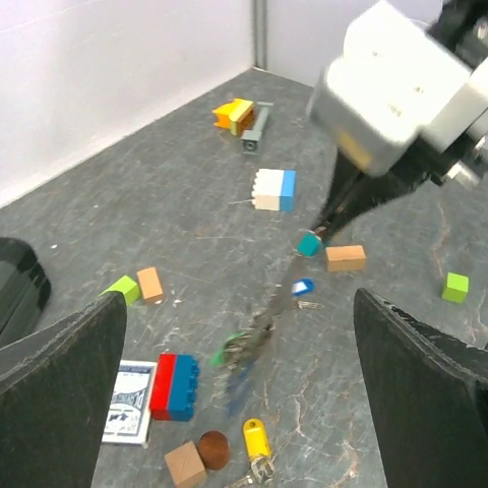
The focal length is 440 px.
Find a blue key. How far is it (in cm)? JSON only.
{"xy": [303, 286], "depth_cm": 58.6}
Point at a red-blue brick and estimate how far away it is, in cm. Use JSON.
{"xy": [174, 386], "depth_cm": 46.4}
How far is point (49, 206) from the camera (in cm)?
72.1
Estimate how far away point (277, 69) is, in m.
1.056
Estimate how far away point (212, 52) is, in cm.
95.5
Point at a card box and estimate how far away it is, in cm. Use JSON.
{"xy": [129, 404], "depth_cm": 46.5}
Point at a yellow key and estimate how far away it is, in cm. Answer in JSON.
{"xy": [257, 439], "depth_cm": 45.0}
